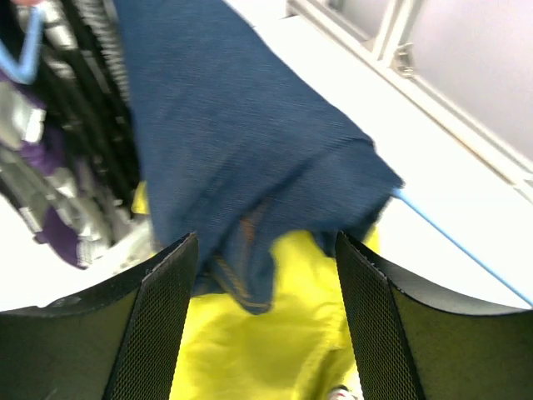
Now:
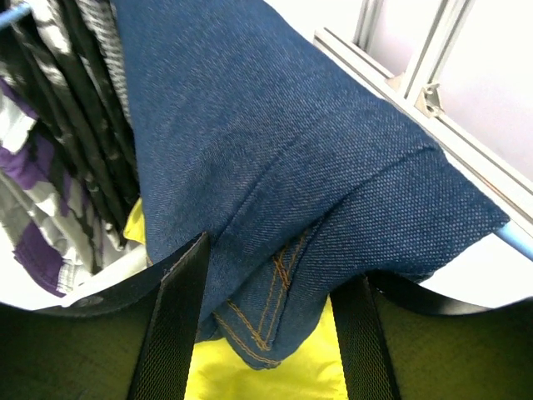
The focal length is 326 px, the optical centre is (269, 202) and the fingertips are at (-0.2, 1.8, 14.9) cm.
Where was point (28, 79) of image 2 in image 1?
[37, 75]
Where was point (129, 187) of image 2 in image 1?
[133, 166]
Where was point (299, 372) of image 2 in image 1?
[298, 315]
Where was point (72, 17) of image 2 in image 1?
[72, 15]
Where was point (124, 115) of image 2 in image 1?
[122, 99]
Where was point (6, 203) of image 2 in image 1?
[28, 190]
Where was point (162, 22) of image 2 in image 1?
[159, 29]
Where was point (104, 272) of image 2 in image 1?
[117, 246]
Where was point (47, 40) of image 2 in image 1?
[54, 38]
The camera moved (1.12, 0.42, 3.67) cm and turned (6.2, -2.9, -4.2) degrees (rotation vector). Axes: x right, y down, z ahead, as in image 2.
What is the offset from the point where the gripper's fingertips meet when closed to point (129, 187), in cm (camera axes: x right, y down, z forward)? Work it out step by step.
In image 1: (133, 166)
Lens distortion: small
Corrected for the turn = (133, 166) rotated by (-6.2, 2.9, 4.2) degrees = (155, 193)
Shift in x = 155 - 129 = 26 px
Pixels from centre = 155 - 269 = -114 px
Depth = (focal length * move right - pixels from centre * move ahead) / shift = (326 * 1.12 - (-114) * 3.67) / 26 = (365.12 - (-418.38)) / 26 = 783.5 / 26 = 30.1 cm
Right of the camera = (x - centre x) * depth / focal length = (129 - 269) * 30.1 / 326 = -12.9 cm
Down from the camera = (y - centre y) * depth / focal length = (187 - 202) * 30.1 / 326 = -1.4 cm
From the fingertips = (right, down, depth) - fingertips = (-12.9, -1.4, 30.1) - (-0.2, 1.8, 14.9) = (-12.7, -3.2, 15.2) cm
Between the fingers? no
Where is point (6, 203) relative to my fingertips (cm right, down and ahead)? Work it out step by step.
In image 1: (28, 190)
Lens distortion: small
Corrected for the turn = (28, 190) rotated by (-6.2, 2.9, 4.2) degrees = (53, 209)
Shift in x = 53 - 6 = 47 px
Pixels from centre = 53 - 269 = -216 px
Depth = (focal length * move right - pixels from centre * move ahead) / shift = (326 * 1.12 - (-216) * 3.67) / 47 = (365.12 - (-792.72)) / 47 = 1157.84 / 47 = 24.6 cm
Right of the camera ≈ -20.1 cm
Down from the camera ≈ 0.1 cm
From the fingertips = (right, down, depth) - fingertips = (-20.1, 0.1, 24.6) - (-0.2, 1.8, 14.9) = (-19.9, -1.7, 9.7) cm
Between the fingers? no
